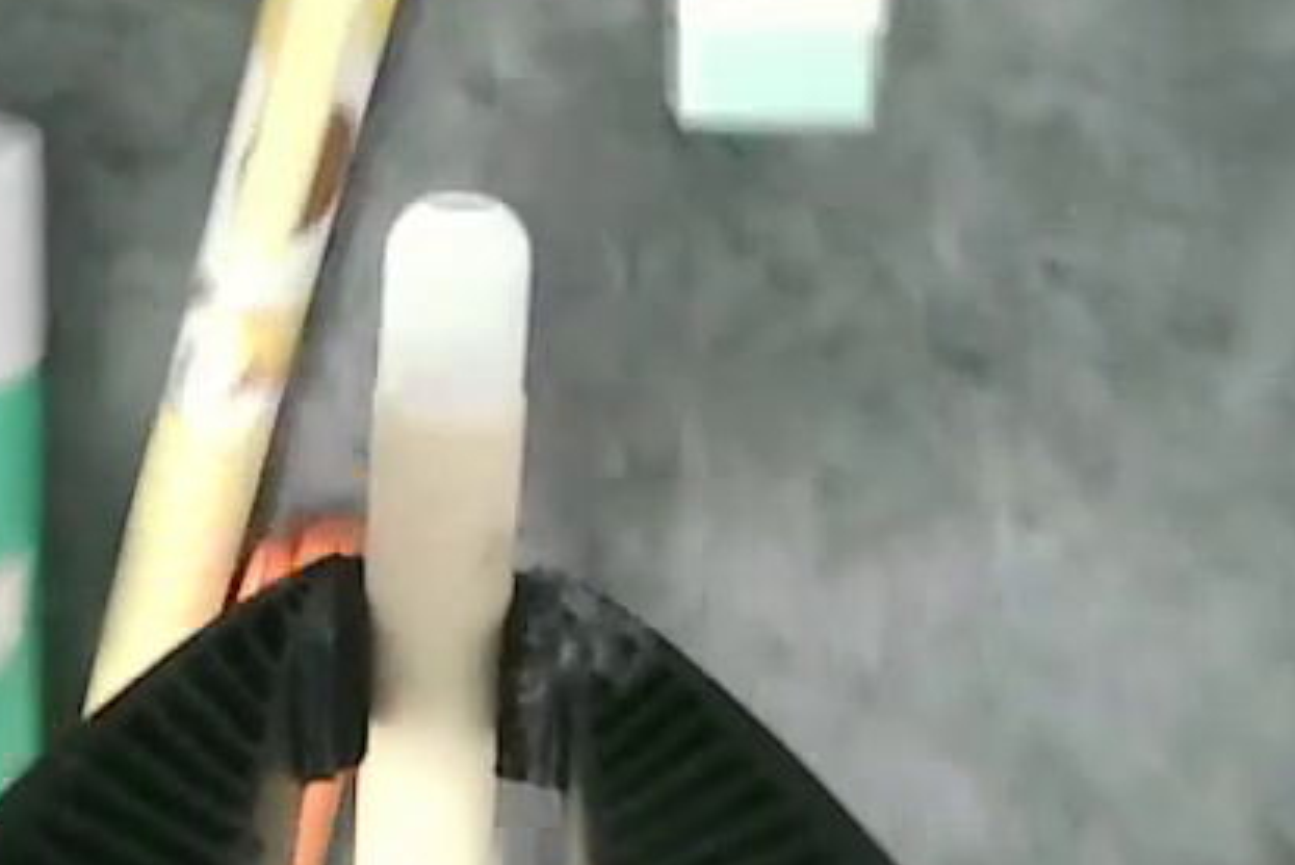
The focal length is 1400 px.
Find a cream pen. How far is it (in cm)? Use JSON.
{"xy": [457, 251], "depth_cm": 11.7}
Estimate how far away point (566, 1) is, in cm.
12.4
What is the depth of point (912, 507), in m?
0.142
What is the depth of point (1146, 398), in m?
0.137
